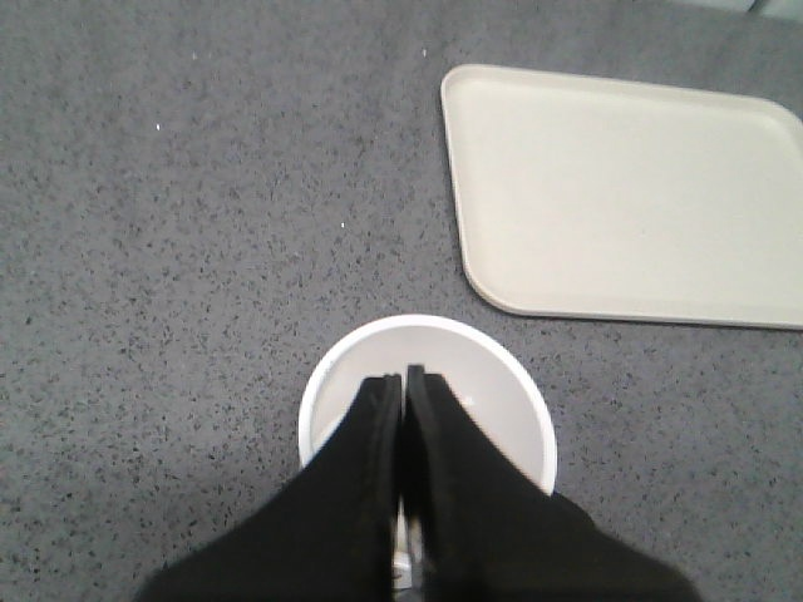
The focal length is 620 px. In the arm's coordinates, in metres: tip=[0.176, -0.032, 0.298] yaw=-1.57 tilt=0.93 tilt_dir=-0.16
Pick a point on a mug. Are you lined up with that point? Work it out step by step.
Mug: at (502, 383)
Where the gripper would land if lowered straight down: (296, 568)
Error right in the image ≈ 0.068 m
Error up in the image ≈ 0.062 m
Image right, in the arm's axes = (cos(yaw), sin(yaw)) = (cos(-1.57), sin(-1.57)) = (0.001, -1.000)
Image up, in the arm's axes = (-sin(yaw), cos(yaw)) = (1.000, 0.001)
Move = error right · image right + error up · image up = 0.068 · (0.001, -1.000) + 0.062 · (1.000, 0.001) = (0.062, -0.068) m
Target = tip + move = (0.176, -0.032) + (0.062, -0.068) = (0.238, -0.100) m
Length of the move = √(0.062² + (-0.068)²) = 0.092 m
Lined up (within 0.02 m)? 0.092 ≥ 0.02, so no
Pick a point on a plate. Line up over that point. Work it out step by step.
Plate: at (627, 201)
Where the gripper would land if lowered straight down: (296, 568)
Error right in the image ≈ 0.202 m
Error up in the image ≈ 0.239 m
Image right, in the arm's axes = (cos(yaw), sin(yaw)) = (cos(-1.57), sin(-1.57)) = (0.001, -1.000)
Image up, in the arm's axes = (-sin(yaw), cos(yaw)) = (1.000, 0.001)
Move = error right · image right + error up · image up = 0.202 · (0.001, -1.000) + 0.239 · (1.000, 0.001) = (0.239, -0.202) m
Target = tip + move = (0.176, -0.032) + (0.239, -0.202) = (0.415, -0.234) m
Length of the move = √(0.239² + (-0.202)²) = 0.313 m
Lined up before moving (within 0.02 m)? 0.313 ≥ 0.02, so no
